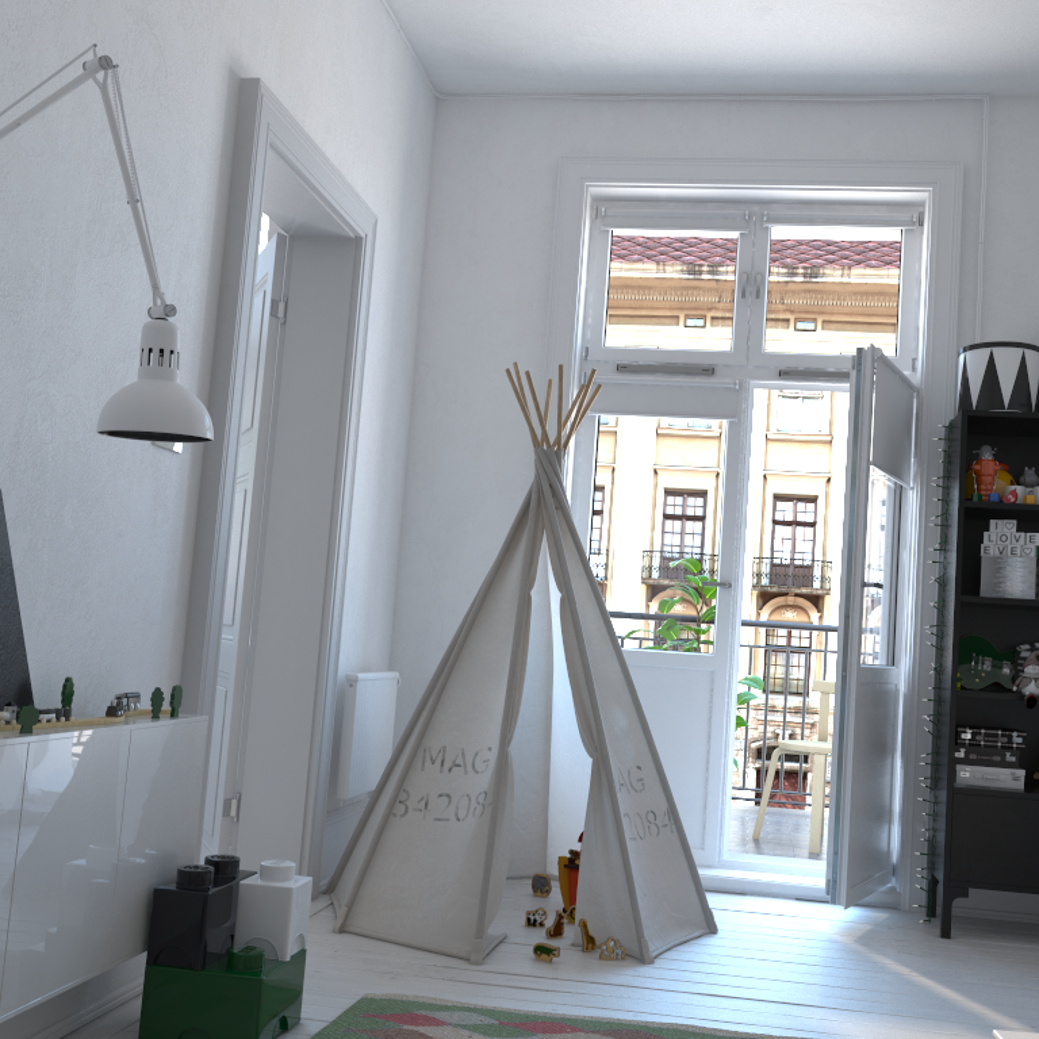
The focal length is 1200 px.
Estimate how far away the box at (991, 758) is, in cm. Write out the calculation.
Endpoints: (953, 755), (1019, 758)
Actual span ~ 21.6 cm
Span in the image = sqrt((1019 - 953)**2 + (758 - 755)**2) = 66 px
Depth = focal length * actual span / span in the image = 1200 * 21.6 / 66 = 392.7 cm
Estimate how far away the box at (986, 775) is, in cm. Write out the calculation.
Endpoints: (955, 774), (1024, 780)
Actual span ~ 22.6 cm
Span in the image = sqrt((1024 - 955)**2 + (780 - 774)**2) = 69 px
Depth = focal length * actual span / span in the image = 1200 * 22.6 / 69 = 393.0 cm
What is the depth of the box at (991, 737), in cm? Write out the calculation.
Endpoints: (955, 735), (1024, 740)
Actual span ~ 22.8 cm
Span in the image = sqrt((1024 - 955)**2 + (740 - 735)**2) = 69 px
Depth = focal length * actual span / span in the image = 1200 * 22.8 / 69 = 396.5 cm
